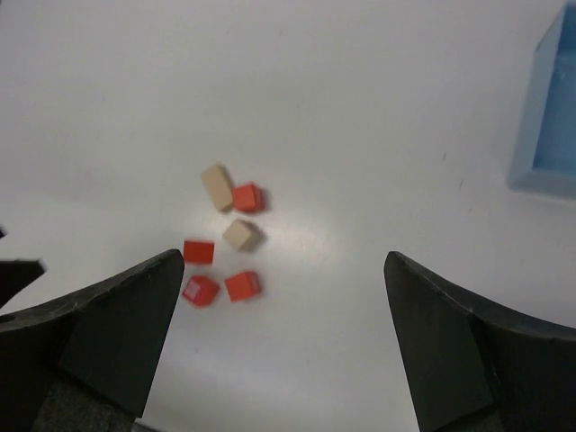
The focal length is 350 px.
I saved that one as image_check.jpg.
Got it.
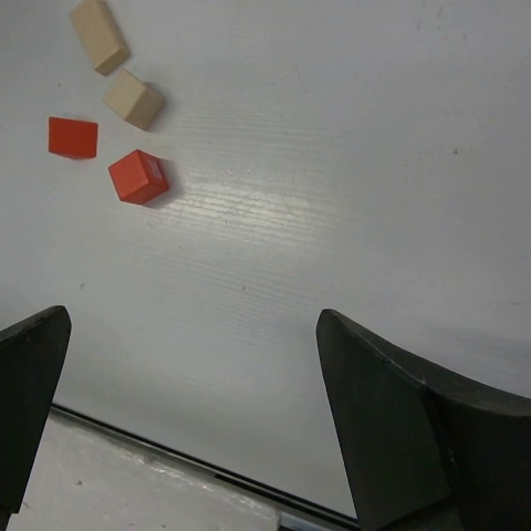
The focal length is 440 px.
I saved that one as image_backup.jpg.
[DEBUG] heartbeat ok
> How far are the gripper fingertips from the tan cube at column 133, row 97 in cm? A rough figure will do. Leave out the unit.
22
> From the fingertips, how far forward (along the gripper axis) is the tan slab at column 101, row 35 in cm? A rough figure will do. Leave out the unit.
28
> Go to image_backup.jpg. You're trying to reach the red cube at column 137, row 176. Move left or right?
left
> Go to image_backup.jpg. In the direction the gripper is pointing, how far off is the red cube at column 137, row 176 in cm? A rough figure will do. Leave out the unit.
17
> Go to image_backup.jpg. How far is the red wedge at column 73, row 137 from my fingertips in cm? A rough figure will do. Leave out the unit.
26
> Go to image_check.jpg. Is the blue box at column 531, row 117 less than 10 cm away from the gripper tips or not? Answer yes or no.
No.
